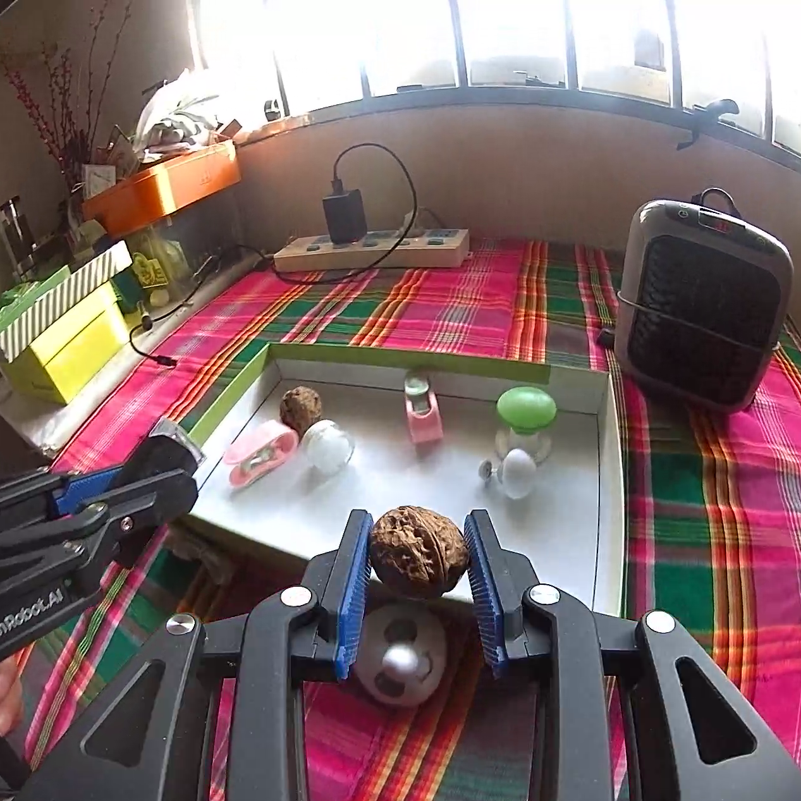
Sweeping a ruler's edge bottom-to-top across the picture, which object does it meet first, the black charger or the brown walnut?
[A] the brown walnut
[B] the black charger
[A]
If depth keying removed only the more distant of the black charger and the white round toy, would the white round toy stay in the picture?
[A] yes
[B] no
[A]
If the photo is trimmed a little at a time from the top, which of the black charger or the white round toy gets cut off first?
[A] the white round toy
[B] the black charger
[B]
